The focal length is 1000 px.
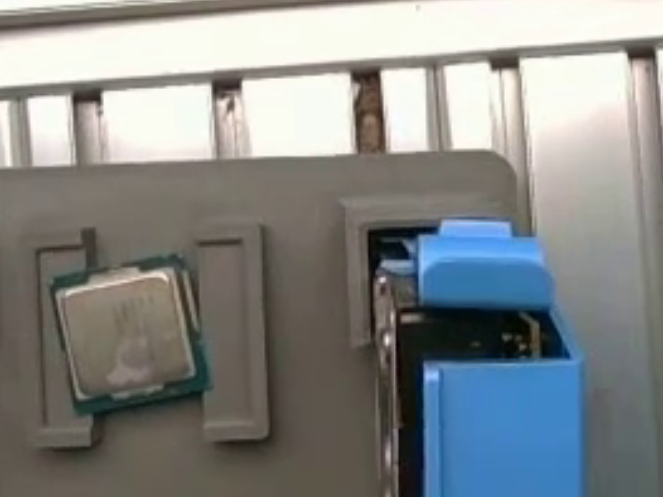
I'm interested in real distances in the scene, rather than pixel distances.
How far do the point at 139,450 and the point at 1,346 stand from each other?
48 millimetres

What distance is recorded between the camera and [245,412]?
275 millimetres

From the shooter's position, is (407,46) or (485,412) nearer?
(485,412)

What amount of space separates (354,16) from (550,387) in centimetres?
18.4

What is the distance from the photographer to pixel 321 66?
0.287 meters

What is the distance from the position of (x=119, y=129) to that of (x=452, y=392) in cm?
18.9

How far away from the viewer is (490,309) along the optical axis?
132 mm

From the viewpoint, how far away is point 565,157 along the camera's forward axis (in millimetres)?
285

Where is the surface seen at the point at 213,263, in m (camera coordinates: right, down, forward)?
(-0.031, 0.004, 0.274)

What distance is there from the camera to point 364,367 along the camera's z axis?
0.926 ft

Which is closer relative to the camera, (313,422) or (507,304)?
(507,304)

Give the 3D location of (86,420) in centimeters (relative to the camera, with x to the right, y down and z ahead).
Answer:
(-6.6, 4.6, 27.9)

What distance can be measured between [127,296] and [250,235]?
3.6 centimetres

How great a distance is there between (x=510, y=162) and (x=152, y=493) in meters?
0.138

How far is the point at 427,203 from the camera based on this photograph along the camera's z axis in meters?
0.270

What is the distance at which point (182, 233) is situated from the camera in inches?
10.99

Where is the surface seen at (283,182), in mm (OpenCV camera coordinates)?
(-13, -19, 281)

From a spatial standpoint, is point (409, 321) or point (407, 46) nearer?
point (409, 321)

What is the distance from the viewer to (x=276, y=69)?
28.8 centimetres

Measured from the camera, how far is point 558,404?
0.408ft

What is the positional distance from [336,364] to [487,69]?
0.095 m
